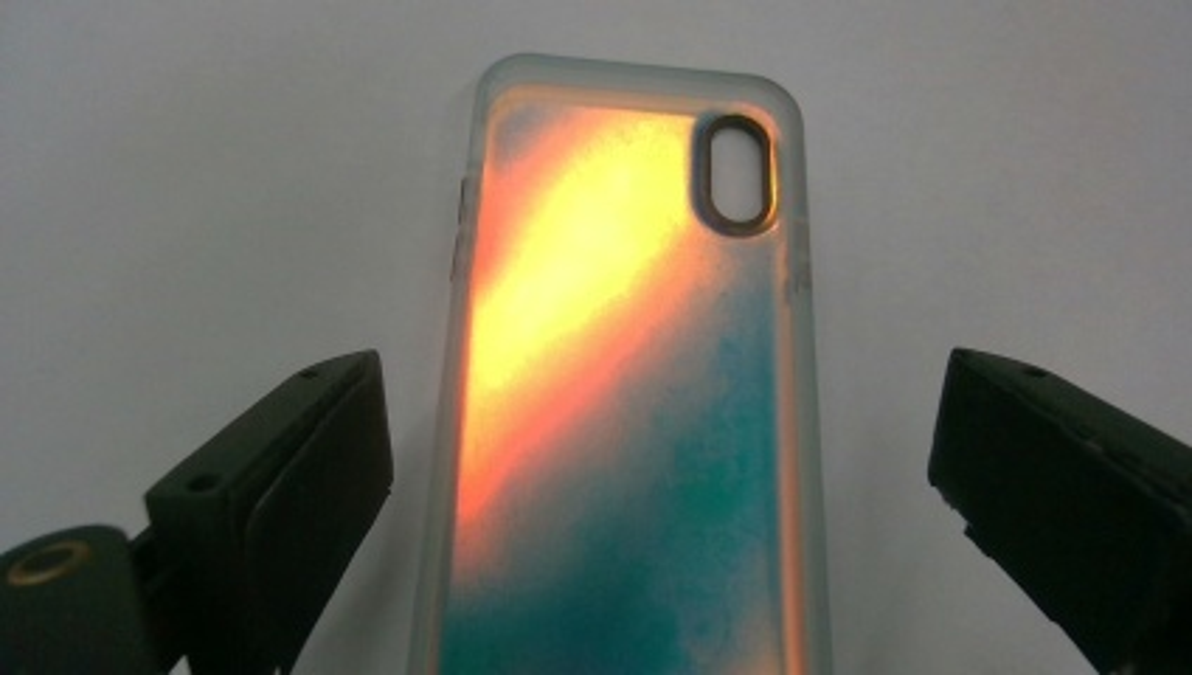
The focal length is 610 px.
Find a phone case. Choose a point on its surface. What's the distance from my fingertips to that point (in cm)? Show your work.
Where the fingertips would meet: pixel (649, 378), depth ~ 11.4 cm
Phone case: pixel (633, 423), depth ~ 12.9 cm
Forward = object depth - fingertip depth = 12.9 - 11.4 = 1.5 cm
Right of the fingertips ~ -0.2 cm
Down from the fingertips ~ 1.1 cm
Total distance = sqrt(forward**2 + right**2 + down**2) = sqrt(1.5**2 + (-0.2)**2 + 1.1**2) = 1.9 cm
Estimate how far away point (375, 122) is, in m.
0.141
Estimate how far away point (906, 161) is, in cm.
15.5
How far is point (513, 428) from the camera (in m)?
0.125
